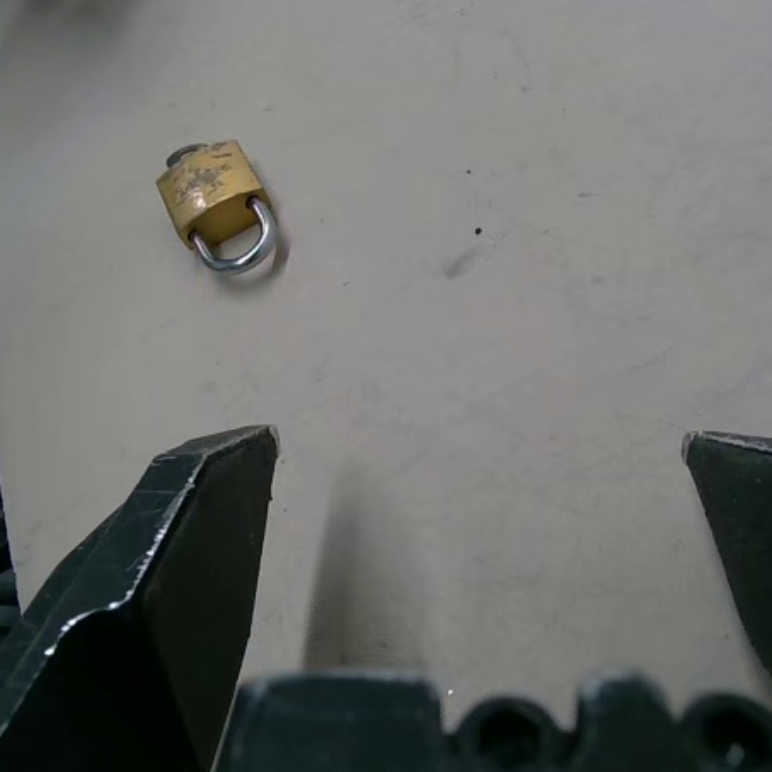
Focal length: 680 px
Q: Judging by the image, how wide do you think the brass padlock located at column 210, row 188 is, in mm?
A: 22 mm
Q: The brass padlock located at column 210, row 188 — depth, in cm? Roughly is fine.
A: 16 cm
